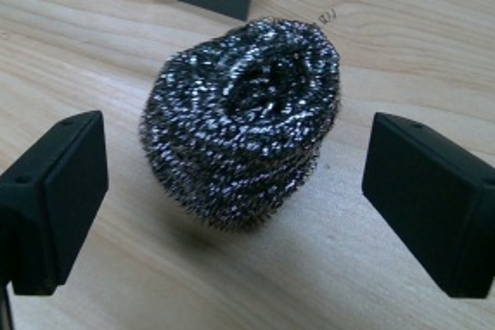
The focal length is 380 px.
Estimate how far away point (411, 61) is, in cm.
16.8
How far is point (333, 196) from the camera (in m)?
0.140
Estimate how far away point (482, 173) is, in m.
0.068
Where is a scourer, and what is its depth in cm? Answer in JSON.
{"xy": [246, 123], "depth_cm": 9.9}
